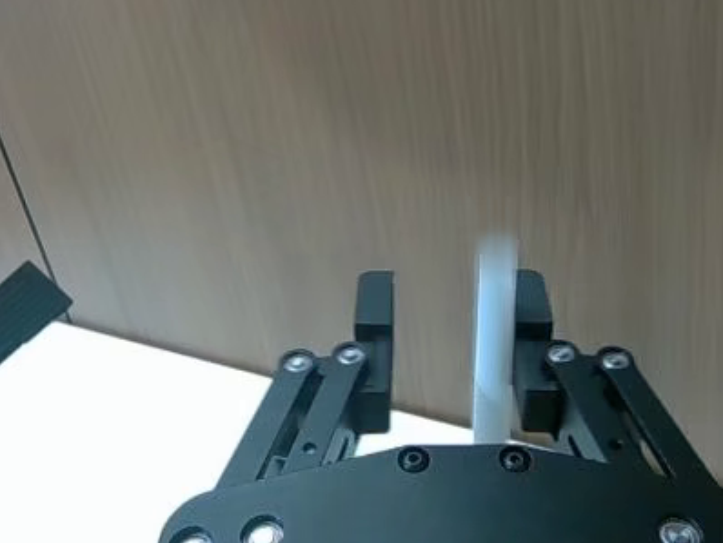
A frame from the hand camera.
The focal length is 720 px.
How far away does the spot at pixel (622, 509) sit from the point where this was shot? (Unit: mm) About 112 millimeters.
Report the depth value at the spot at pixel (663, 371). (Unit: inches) About 13.2 inches.
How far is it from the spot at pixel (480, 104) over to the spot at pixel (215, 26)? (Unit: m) About 0.159 meters.
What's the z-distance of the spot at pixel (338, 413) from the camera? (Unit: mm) About 148 millimeters.
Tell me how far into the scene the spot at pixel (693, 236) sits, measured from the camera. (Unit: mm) About 299 millimeters.
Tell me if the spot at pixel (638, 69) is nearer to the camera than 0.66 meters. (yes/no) Yes.
